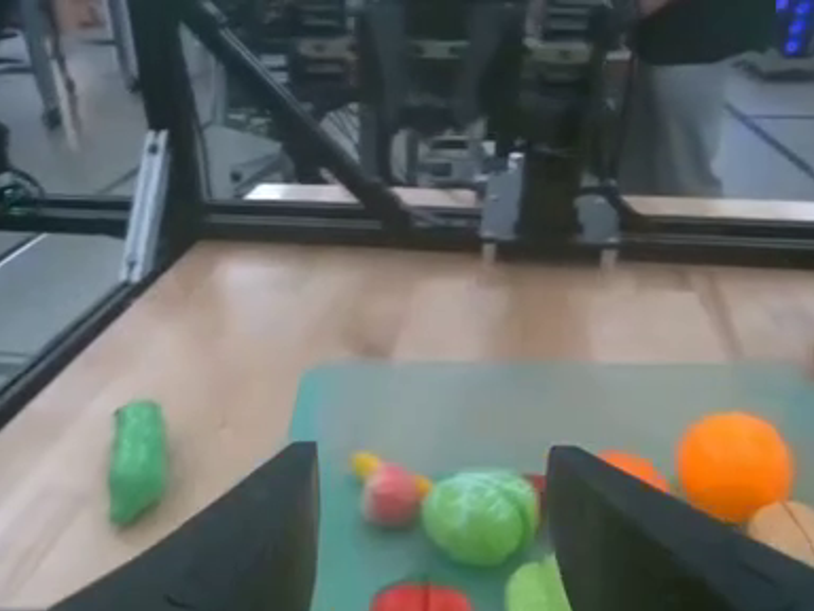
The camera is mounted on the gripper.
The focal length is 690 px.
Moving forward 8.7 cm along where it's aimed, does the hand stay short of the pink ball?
yes
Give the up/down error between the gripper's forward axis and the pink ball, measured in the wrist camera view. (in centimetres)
down by 12.4
